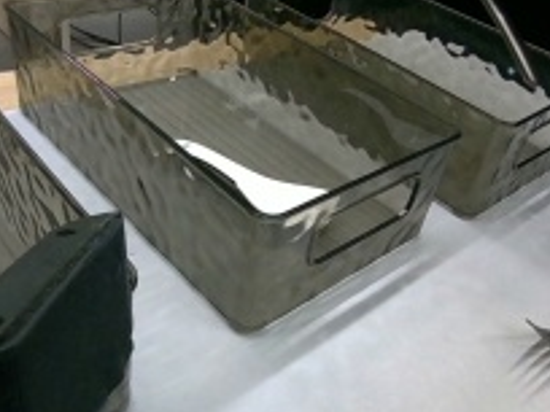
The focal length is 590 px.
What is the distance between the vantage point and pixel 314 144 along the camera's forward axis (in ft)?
1.388

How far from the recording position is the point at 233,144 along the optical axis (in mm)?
423

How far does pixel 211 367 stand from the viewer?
27.1cm

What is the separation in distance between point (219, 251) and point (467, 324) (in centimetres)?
14.4

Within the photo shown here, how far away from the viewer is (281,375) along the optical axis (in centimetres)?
27.3

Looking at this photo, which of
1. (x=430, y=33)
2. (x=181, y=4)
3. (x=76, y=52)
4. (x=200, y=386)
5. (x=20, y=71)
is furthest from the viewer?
(x=430, y=33)

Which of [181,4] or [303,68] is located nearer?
[303,68]

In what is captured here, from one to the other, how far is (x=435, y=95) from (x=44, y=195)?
0.245 meters

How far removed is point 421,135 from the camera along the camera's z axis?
1.144 ft

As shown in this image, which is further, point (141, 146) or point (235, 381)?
point (141, 146)

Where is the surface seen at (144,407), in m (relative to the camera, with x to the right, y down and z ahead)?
(-0.055, 0.086, 0.250)

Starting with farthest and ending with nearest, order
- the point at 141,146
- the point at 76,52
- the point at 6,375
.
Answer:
1. the point at 76,52
2. the point at 141,146
3. the point at 6,375

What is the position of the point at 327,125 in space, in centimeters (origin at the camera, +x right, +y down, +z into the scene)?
(3.7, -5.6, 40.7)

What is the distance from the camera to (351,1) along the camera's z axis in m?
0.583

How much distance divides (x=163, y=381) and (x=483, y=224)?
0.240 meters

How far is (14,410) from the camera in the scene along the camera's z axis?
0.067m

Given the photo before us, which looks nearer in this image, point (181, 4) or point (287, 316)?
point (287, 316)

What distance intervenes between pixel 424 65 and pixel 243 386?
0.390m

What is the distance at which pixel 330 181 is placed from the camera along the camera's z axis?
0.401 meters

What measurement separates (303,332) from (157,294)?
76 mm

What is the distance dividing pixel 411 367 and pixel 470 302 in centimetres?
6.5

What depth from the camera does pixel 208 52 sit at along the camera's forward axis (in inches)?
19.01

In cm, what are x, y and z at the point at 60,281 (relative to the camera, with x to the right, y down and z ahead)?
(-2.8, 1.0, 7.8)
